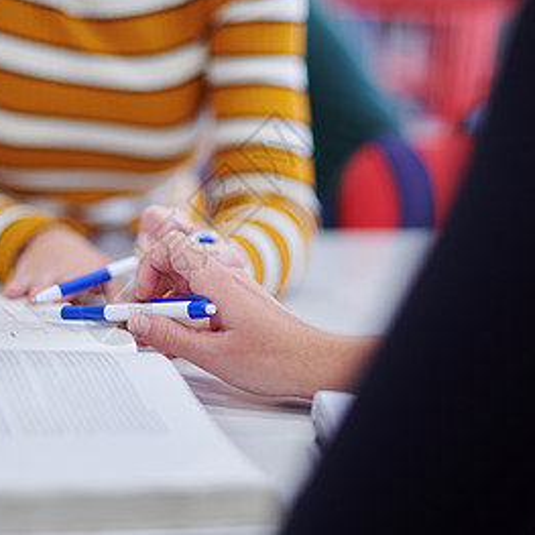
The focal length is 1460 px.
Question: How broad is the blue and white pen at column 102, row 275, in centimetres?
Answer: The breadth of the blue and white pen at column 102, row 275 is about 1.0 cm.

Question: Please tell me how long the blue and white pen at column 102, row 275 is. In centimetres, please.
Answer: Based on the photo, the length of the blue and white pen at column 102, row 275 is estimated at 13.5 cm.

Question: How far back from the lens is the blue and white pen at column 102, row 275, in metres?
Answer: The camera is separated from the blue and white pen at column 102, row 275 by 1.018 m.

